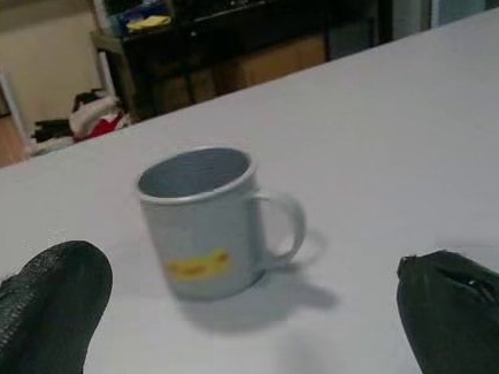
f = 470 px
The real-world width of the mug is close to 9 cm.
